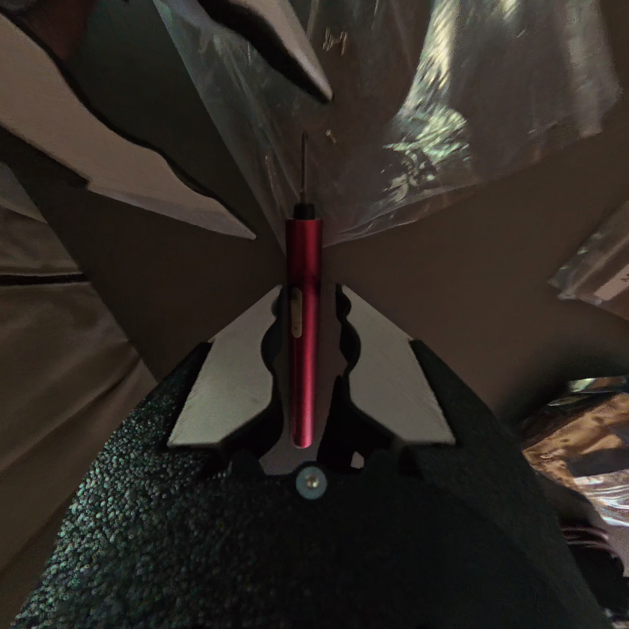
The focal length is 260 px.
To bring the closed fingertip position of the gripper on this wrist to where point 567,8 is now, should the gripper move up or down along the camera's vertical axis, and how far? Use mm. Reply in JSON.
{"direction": "up", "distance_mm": 95}

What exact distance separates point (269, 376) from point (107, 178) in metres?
0.09

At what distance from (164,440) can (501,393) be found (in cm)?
17.6

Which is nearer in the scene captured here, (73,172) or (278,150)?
(73,172)

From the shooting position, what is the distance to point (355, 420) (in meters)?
0.07

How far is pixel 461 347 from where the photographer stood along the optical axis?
0.506ft

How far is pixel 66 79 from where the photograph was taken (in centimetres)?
7.5

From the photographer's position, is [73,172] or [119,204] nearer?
[73,172]

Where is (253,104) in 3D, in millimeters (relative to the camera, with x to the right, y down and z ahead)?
(-31, -107, 135)

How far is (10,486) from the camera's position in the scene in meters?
0.15

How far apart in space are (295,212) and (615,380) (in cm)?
17.5

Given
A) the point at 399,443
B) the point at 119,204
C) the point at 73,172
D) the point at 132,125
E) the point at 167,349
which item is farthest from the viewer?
the point at 167,349

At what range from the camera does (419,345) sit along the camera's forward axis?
9.2 centimetres

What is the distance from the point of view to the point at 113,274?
8.17 inches

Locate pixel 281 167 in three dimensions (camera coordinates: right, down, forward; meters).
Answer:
(-0.018, -0.080, 0.143)

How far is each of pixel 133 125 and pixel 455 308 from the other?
0.710ft

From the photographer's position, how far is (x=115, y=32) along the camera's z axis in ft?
0.46

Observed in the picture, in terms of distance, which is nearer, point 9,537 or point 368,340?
point 368,340

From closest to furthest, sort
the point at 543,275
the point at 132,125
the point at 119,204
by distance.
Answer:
the point at 543,275 < the point at 132,125 < the point at 119,204

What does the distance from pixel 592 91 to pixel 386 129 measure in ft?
0.25

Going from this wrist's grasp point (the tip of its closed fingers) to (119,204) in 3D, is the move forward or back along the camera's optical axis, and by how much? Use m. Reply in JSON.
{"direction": "forward", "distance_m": 0.029}

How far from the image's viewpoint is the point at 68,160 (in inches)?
3.22

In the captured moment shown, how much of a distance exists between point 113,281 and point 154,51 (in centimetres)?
15.3

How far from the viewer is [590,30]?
0.313ft

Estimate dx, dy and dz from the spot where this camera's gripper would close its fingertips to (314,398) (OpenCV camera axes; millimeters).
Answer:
(1, 72, 27)

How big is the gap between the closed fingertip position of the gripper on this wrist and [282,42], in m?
0.10

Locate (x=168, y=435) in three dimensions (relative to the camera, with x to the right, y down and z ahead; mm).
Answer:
(-35, 29, 64)
